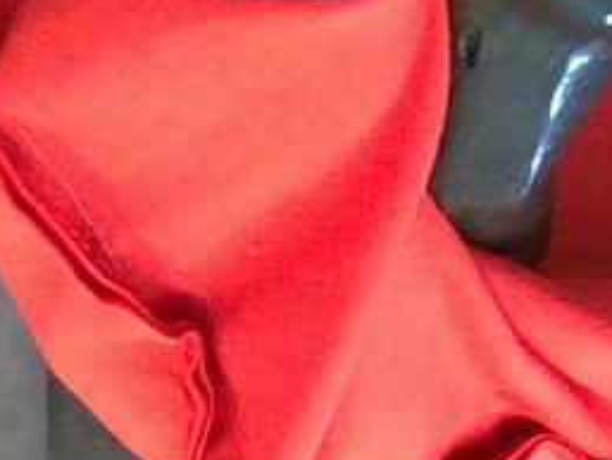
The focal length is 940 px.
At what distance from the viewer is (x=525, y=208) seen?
76 millimetres

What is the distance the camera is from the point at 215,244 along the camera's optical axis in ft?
0.231

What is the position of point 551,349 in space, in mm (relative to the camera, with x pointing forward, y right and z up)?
(82, 22, -10)

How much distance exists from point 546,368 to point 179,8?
44mm

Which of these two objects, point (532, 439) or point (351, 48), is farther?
point (532, 439)

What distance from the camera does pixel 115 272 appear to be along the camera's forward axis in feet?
0.242

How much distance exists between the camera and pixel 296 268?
0.228 ft

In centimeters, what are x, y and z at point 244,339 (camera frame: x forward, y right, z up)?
(7.3, -0.5, -0.9)

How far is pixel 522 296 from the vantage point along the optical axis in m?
0.080

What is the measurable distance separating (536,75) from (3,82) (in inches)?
1.47

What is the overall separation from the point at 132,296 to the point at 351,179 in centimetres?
2.1

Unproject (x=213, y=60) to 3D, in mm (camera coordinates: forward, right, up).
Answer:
(63, -6, 11)

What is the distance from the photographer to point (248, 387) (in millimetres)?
74

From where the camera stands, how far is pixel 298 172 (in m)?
0.066

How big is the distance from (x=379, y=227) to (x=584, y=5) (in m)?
0.020

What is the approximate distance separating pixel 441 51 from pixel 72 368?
4.1 centimetres

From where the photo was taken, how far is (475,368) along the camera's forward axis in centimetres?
8.0

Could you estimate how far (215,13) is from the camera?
0.203 ft
